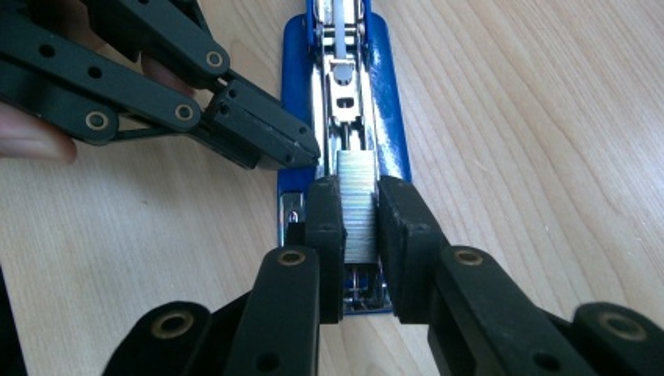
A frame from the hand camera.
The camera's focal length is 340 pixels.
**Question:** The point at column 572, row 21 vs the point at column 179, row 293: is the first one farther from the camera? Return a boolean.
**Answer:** true

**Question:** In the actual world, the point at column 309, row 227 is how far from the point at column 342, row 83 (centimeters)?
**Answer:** about 7.3 centimetres

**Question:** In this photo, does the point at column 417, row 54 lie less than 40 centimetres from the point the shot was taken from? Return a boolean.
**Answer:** true

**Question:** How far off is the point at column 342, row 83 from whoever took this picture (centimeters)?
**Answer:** about 12.6 centimetres

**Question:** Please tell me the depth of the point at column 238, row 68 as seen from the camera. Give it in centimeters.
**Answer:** about 16.2 centimetres

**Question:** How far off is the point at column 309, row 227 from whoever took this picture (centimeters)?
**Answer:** about 7.1 centimetres

